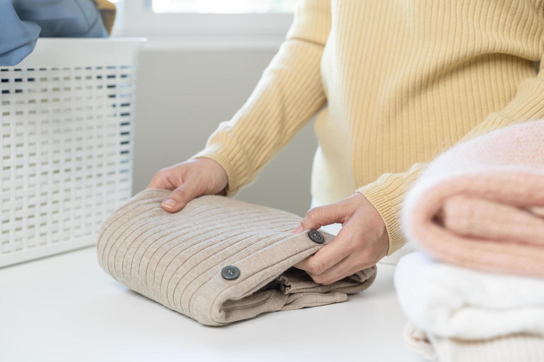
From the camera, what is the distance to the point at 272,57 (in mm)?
1346

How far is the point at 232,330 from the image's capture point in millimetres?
511

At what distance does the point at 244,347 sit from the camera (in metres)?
0.48

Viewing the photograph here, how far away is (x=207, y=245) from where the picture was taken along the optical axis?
55cm

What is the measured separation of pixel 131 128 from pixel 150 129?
1.45ft

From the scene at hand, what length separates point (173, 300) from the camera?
0.53 metres

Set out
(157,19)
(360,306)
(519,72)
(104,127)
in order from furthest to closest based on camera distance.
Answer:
1. (157,19)
2. (104,127)
3. (519,72)
4. (360,306)

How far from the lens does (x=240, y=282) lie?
49cm

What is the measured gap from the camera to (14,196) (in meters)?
0.73

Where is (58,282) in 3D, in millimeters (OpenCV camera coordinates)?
(-257, 122, 655)

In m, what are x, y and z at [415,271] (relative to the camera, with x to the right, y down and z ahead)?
(0.09, 0.06, 0.34)

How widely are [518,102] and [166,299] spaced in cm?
44

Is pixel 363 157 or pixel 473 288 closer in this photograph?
pixel 473 288

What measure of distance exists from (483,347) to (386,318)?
231 millimetres

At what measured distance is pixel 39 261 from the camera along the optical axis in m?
0.75

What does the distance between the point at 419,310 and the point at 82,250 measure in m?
0.61

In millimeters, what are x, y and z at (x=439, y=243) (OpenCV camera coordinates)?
(96, 36, 315)

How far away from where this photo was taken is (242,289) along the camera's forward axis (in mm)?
489

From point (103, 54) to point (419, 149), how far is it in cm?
47

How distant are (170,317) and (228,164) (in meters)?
0.28

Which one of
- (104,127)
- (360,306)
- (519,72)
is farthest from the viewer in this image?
(104,127)

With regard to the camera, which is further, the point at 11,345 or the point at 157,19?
the point at 157,19
